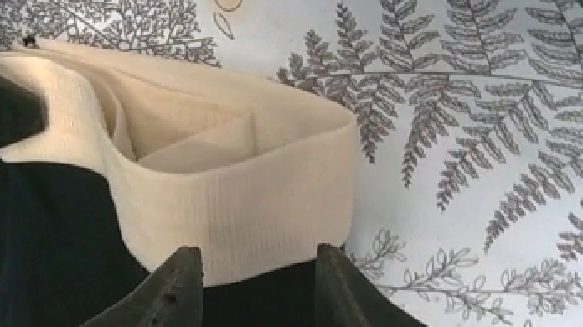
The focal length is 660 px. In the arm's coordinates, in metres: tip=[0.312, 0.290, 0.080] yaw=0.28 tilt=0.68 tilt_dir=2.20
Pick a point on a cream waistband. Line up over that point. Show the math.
Cream waistband: at (232, 140)
Where the gripper would land: (292, 217)
Offset right in the picture ≈ -0.023 m
Offset up in the picture ≈ 0.018 m
Picture right, in the arm's axes = (cos(yaw), sin(yaw)) = (cos(0.28), sin(0.28)) = (0.961, 0.276)
Picture up, in the arm's axes = (-sin(yaw), cos(yaw)) = (-0.276, 0.961)
Move = offset right × picture right + offset up × picture up = -0.023 × (0.961, 0.276) + 0.018 × (-0.276, 0.961) = (-0.027, 0.011) m
New position = tip + move = (0.312, 0.290) + (-0.027, 0.011) = (0.285, 0.301) m
Distance to move = √((-0.027)² + 0.011²) = 0.029 m
Lined up to begin with (within 0.02 m)? 0.029 ≥ 0.02, so no
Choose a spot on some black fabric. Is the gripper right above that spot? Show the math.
Black fabric: at (56, 262)
Where the gripper would land: (292, 217)
Offset right in the picture ≈ -0.090 m
Offset up in the picture ≈ -0.029 m
Picture right, in the arm's axes = (cos(yaw), sin(yaw)) = (cos(0.28), sin(0.28)) = (0.961, 0.276)
Picture up, in the arm's axes = (-sin(yaw), cos(yaw)) = (-0.276, 0.961)
Move = offset right × picture right + offset up × picture up = -0.090 × (0.961, 0.276) + (-0.029) × (-0.276, 0.961) = (-0.078, -0.053) m
New position = tip + move = (0.312, 0.290) + (-0.078, -0.053) = (0.234, 0.237) m
Distance to move = √((-0.078)² + (-0.053)²) = 0.094 m
Lined up (within 0.02 m)? 0.094 ≥ 0.02, so no
